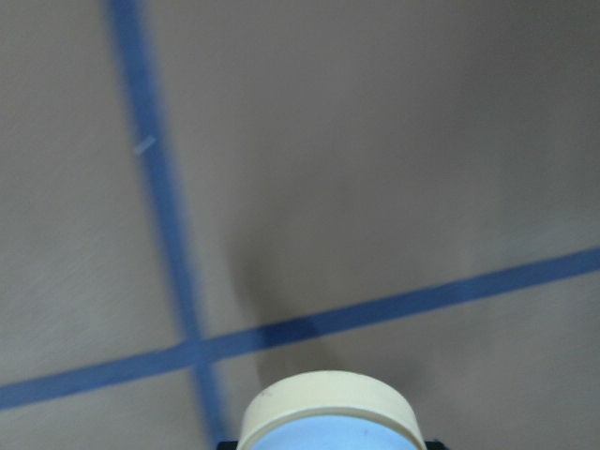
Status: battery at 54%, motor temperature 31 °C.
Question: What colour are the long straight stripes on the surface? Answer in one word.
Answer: Blue

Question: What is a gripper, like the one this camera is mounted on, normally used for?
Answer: It is normally used for grasping and holding objects.

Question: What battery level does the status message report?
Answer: 54%

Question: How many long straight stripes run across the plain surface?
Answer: There are two long stripes.

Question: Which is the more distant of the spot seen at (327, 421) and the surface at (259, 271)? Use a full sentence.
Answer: Of the spot seen at (327, 421) and the surface at (259, 271), the one farther from the camera is the surface at (259, 271).

